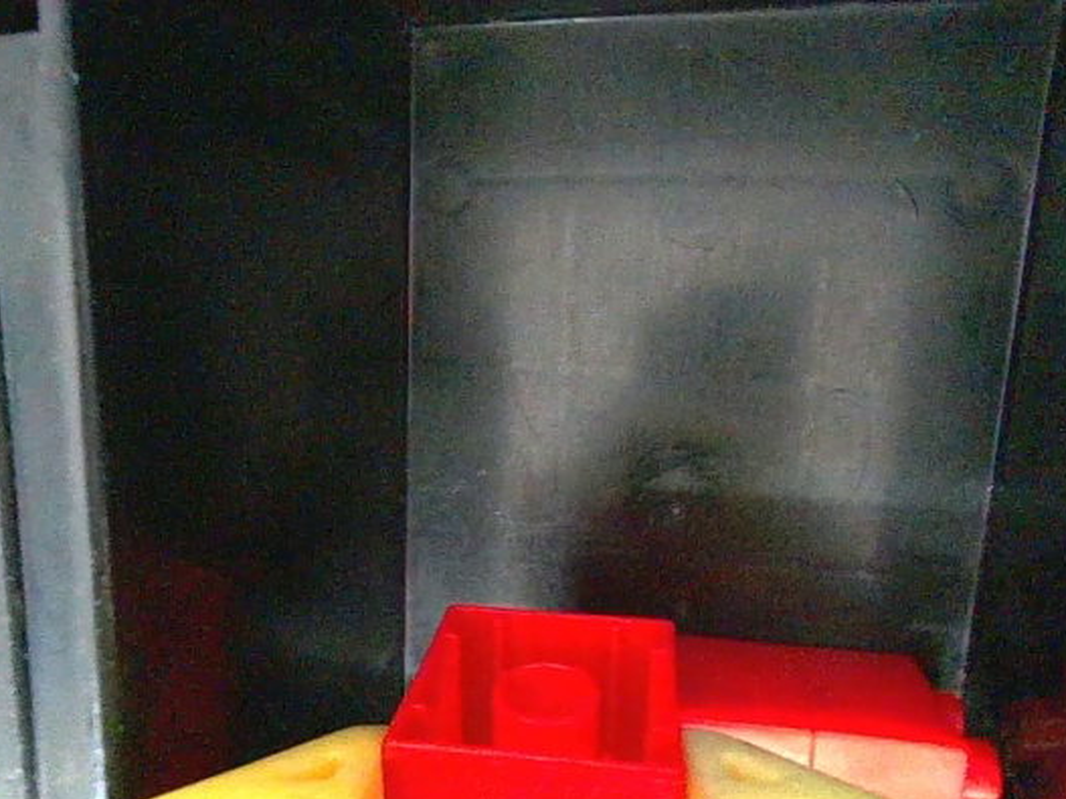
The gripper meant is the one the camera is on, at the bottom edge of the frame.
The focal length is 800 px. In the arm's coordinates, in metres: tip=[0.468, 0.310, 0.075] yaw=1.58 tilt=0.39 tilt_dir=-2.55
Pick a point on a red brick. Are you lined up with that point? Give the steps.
Red brick: at (533, 753)
Going straight down, the gripper lands at: (533, 769)
Offset right in the picture ~ 0.002 m
Offset up in the picture ~ 0.009 m
Picture right, in the arm's axes = (cos(yaw), sin(yaw)) = (cos(1.58), sin(1.58)) = (-0.009, 1.000)
Picture up, in the arm's axes = (-sin(yaw), cos(yaw)) = (-1.000, -0.009)
Move = offset right * picture right + offset up * picture up = 0.002 * (-0.009, 1.000) + 0.009 * (-1.000, -0.009) = (-0.009, 0.002) m
New position = tip + move = (0.468, 0.310) + (-0.009, 0.002) = (0.459, 0.312) m
Length of the move = sqrt((-0.009)**2 + 0.002**2) = 0.009 m
Lined up (within 0.02 m)? 0.009 < 0.02, so yes
